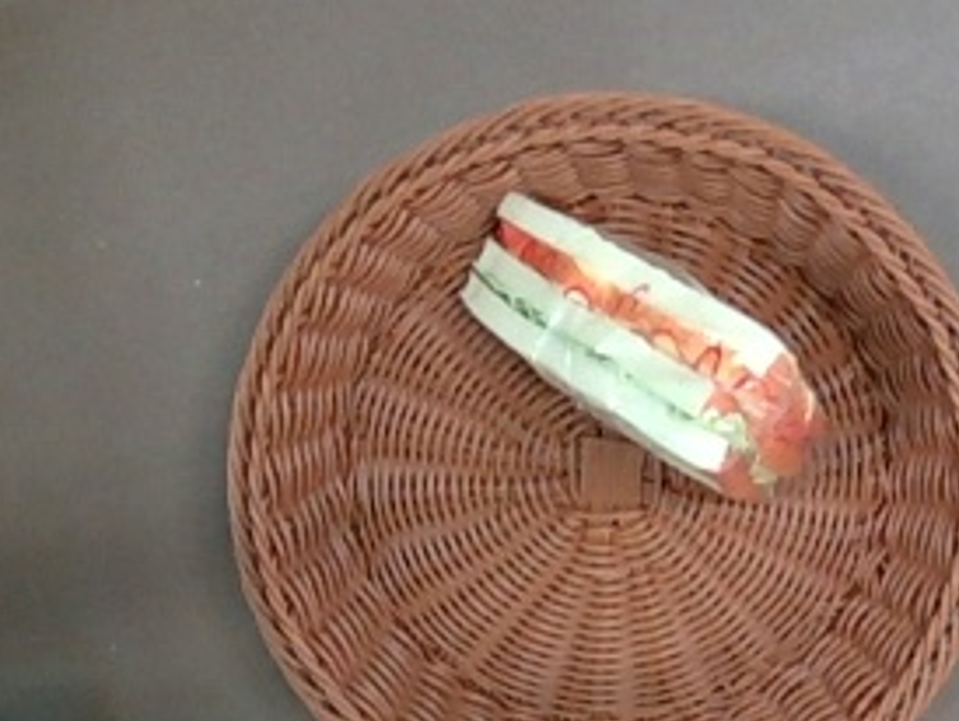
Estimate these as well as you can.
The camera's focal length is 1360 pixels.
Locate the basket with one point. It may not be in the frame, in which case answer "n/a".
(383, 687)

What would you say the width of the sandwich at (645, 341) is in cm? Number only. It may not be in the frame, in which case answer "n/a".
5.5

